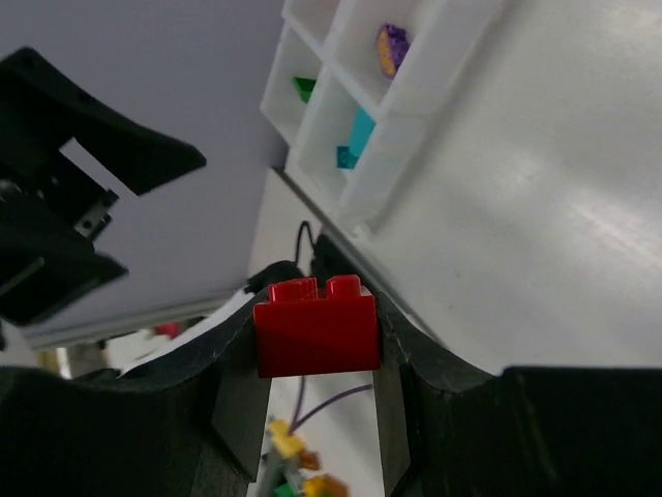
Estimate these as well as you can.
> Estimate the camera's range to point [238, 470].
approx. 8.9 centimetres
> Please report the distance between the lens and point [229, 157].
approx. 70.4 centimetres
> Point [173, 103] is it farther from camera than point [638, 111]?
yes
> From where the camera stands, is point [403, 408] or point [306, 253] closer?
point [403, 408]
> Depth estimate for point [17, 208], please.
approx. 21.8 centimetres
